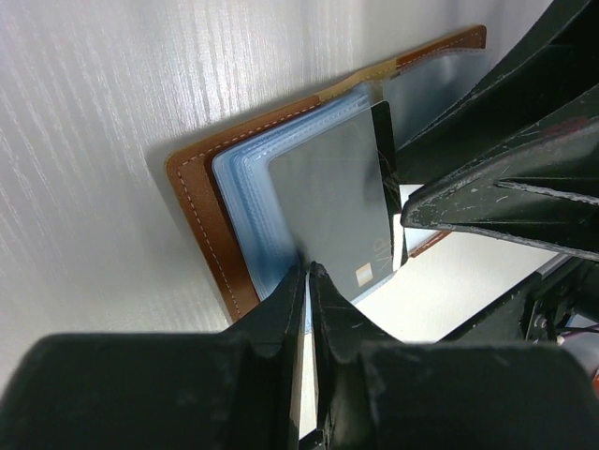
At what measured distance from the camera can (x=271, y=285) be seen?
143 mm

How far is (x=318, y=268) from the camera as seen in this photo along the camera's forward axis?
0.137 meters

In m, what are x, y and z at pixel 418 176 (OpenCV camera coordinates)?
(0.051, -0.022, 0.164)

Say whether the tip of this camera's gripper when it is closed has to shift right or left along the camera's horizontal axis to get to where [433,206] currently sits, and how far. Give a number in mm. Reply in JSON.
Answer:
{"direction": "right", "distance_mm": 48}

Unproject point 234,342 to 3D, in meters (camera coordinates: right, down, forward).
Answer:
(-0.007, 0.012, 0.038)

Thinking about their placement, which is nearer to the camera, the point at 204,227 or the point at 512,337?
the point at 204,227

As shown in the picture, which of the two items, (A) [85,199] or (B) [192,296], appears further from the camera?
(B) [192,296]

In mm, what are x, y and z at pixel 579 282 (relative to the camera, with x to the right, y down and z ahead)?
(281, 58, 369)

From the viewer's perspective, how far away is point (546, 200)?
13.6cm

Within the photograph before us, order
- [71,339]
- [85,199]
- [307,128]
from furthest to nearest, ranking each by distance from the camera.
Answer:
1. [307,128]
2. [85,199]
3. [71,339]

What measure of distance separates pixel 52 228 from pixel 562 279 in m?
0.415

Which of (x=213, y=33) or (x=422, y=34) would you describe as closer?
(x=213, y=33)

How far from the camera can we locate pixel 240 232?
12.7cm

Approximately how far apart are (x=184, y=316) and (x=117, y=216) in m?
0.047

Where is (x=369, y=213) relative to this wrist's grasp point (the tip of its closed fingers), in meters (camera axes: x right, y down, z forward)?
(0.027, -0.024, 0.008)

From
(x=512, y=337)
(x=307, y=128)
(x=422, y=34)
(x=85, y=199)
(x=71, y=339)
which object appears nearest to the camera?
(x=71, y=339)

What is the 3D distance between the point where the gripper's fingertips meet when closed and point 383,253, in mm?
44

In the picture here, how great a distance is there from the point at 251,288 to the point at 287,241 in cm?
2.3

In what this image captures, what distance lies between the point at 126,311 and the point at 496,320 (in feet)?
0.998

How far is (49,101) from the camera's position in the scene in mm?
90

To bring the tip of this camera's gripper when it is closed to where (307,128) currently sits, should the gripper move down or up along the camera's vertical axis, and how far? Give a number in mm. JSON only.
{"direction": "up", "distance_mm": 52}

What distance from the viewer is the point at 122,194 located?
0.108 m

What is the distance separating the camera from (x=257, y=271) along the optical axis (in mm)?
138

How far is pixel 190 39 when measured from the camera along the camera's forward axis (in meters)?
0.104

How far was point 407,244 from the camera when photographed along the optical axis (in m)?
0.191

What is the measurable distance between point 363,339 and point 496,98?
119 mm

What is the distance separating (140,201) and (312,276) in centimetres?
6.2
